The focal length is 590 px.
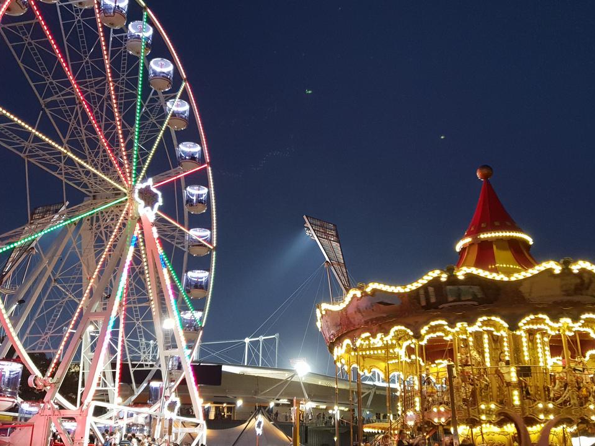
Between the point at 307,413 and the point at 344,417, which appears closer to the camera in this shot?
the point at 307,413

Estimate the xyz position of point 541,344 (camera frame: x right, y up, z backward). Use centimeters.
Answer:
(525, -261, -1254)

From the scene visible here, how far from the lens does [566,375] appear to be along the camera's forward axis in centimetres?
1092

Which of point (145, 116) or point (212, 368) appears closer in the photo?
point (145, 116)

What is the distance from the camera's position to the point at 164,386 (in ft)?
57.8

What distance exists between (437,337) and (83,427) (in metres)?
8.88

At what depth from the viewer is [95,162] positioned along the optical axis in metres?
17.7

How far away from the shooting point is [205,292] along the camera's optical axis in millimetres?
21910

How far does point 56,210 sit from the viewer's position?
834 inches

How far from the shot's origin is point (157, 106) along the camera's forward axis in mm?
21077

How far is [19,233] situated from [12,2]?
5.66 m

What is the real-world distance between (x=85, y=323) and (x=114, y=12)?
9.23 m

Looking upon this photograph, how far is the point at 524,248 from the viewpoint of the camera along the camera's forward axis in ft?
45.2

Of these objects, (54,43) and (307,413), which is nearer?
(54,43)

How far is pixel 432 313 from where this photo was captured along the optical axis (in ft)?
35.9

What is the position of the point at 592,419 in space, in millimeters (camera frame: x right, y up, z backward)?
(5241, -3489, -10341)

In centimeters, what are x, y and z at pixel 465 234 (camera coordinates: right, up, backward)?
(412, -28, -1432)

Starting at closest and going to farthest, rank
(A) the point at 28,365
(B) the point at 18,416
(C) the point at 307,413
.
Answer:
(A) the point at 28,365, (B) the point at 18,416, (C) the point at 307,413

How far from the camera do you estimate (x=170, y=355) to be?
1888cm

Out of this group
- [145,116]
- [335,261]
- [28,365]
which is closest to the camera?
[28,365]

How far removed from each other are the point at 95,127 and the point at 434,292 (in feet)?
34.7

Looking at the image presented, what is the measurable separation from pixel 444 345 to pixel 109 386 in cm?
1216

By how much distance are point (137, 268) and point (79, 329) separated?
483 cm
